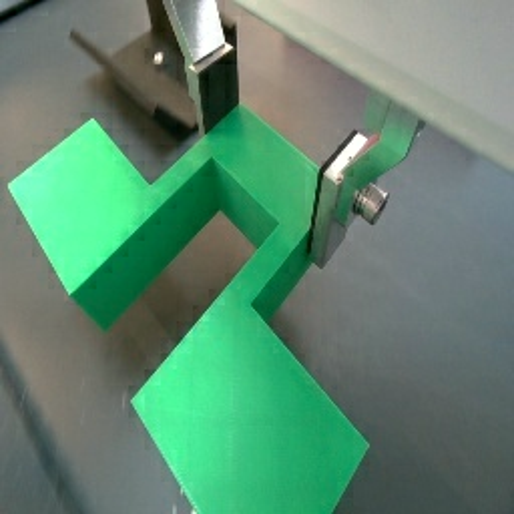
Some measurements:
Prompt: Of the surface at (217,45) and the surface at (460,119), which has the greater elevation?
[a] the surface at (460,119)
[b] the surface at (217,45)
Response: a

